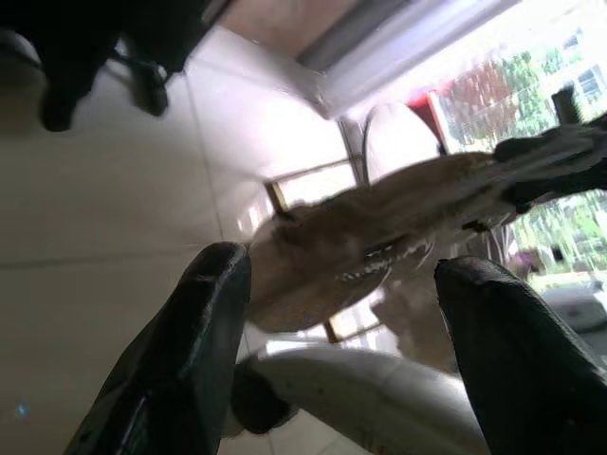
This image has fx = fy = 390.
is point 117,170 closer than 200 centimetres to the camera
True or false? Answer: True
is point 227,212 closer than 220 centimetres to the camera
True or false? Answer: True
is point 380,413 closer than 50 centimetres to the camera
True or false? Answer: True
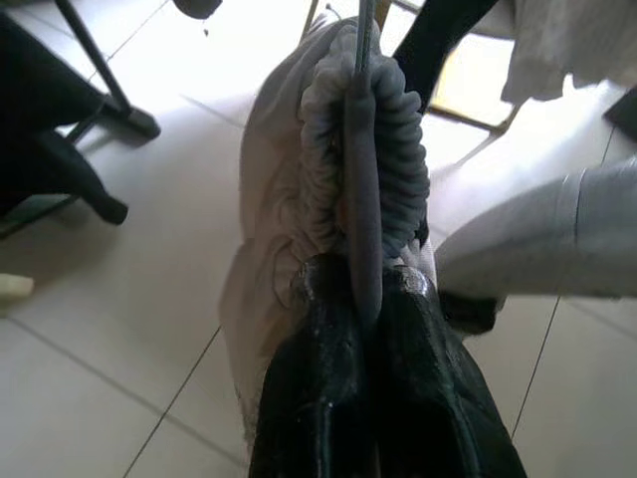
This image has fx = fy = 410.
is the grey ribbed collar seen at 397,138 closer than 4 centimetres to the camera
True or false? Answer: False
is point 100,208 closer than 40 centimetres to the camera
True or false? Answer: False
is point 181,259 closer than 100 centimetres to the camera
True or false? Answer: True
